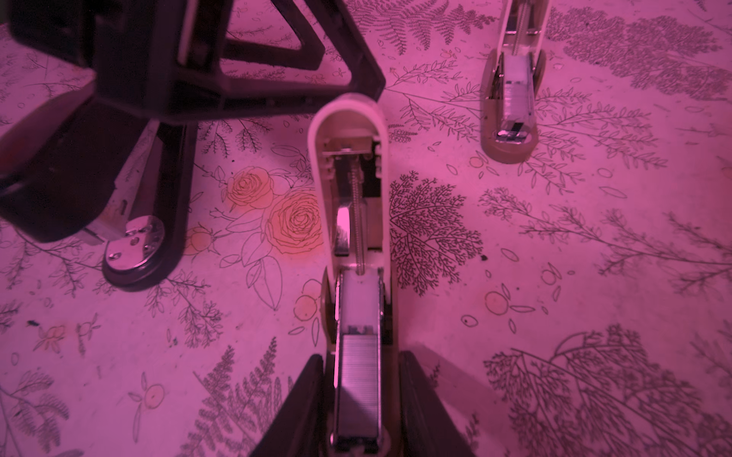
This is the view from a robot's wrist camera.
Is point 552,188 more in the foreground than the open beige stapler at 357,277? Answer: No.
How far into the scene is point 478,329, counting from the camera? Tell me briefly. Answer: Maybe 10.3 cm.
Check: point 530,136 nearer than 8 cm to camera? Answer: No.
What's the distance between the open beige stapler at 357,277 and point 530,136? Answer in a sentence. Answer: I get 11.9 cm.
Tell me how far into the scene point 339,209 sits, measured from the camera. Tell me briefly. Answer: Roughly 8.3 cm.
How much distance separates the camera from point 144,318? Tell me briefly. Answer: About 12.0 cm.
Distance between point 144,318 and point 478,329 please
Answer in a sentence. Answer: The distance is about 15.0 cm.
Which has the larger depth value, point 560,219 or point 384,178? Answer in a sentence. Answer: The farther one is point 560,219.
